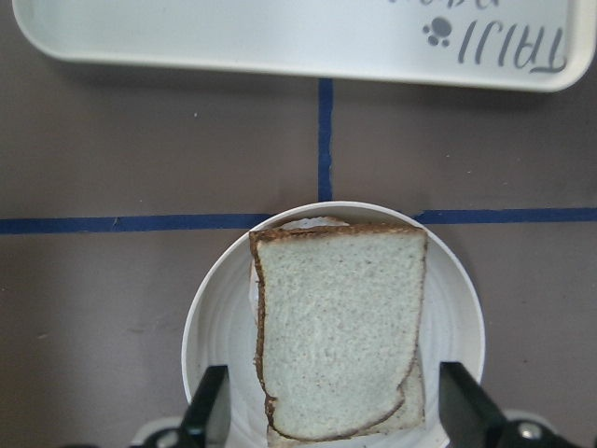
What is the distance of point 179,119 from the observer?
0.936ft

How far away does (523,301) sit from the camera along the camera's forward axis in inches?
12.46

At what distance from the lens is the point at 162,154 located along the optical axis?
286mm

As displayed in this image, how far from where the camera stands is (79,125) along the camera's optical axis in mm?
280

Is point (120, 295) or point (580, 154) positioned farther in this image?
point (580, 154)

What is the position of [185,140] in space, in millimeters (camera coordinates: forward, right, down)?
(287, -79, -54)

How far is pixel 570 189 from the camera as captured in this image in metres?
0.31

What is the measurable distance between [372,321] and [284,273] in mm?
62

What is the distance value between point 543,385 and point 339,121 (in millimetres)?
248

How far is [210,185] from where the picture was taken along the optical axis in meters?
0.29

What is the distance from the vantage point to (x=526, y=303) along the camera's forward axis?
1.040ft

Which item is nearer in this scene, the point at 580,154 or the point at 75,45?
the point at 75,45

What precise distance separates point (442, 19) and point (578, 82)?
0.11 m

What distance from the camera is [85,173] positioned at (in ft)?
0.93

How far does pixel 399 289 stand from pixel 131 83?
0.705 feet

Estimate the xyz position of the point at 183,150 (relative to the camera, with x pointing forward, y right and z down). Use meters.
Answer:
(0.287, -0.080, -0.047)

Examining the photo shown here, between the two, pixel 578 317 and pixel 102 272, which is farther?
pixel 578 317

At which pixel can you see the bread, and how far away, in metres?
(336, 328), 0.255 metres
